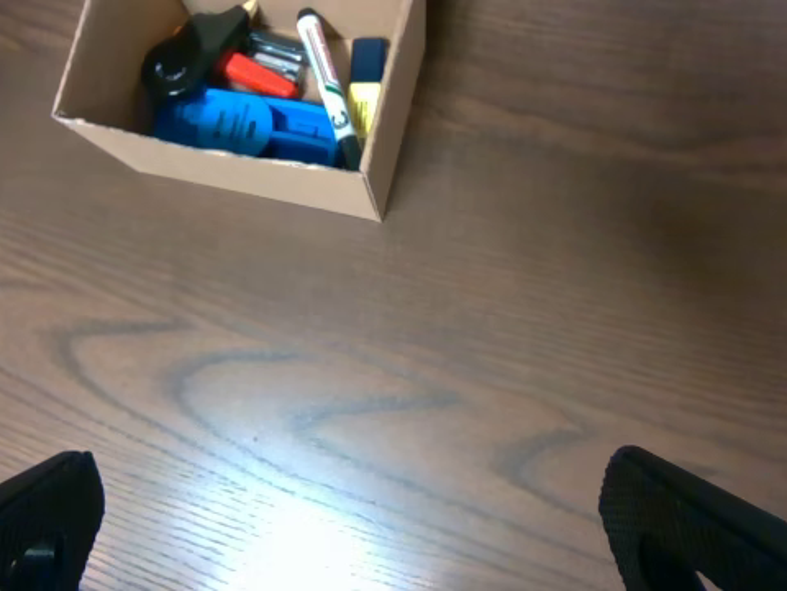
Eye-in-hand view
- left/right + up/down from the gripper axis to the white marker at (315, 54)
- left: 2.3 centimetres, then up: 6.9 centimetres
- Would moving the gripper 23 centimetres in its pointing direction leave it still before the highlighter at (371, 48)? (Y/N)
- Y
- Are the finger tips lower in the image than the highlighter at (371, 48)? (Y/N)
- Y
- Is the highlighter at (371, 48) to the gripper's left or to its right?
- right
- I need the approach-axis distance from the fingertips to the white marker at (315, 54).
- about 32.3 centimetres
